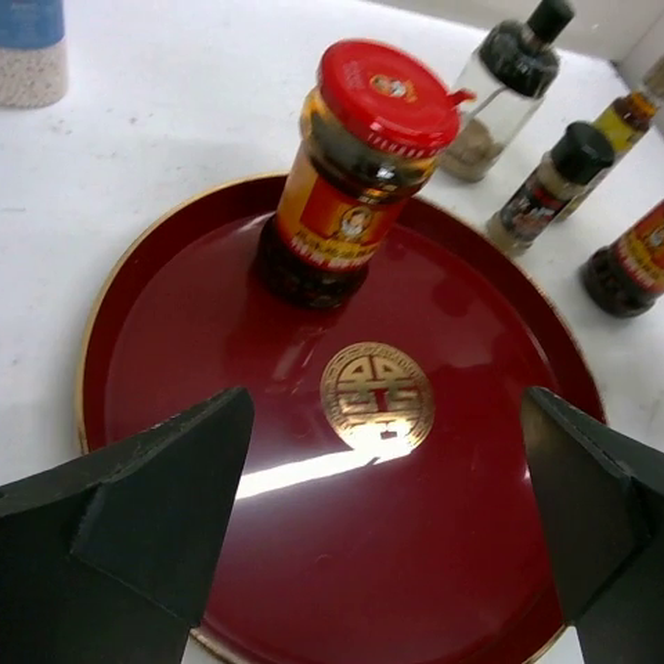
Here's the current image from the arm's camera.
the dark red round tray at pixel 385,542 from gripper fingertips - 15.0 cm.
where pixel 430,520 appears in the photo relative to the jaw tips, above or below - Below.
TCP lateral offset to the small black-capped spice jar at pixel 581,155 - Right 12.5 cm.
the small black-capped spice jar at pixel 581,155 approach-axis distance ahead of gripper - 23.9 cm.
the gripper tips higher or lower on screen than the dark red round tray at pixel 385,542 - Higher.
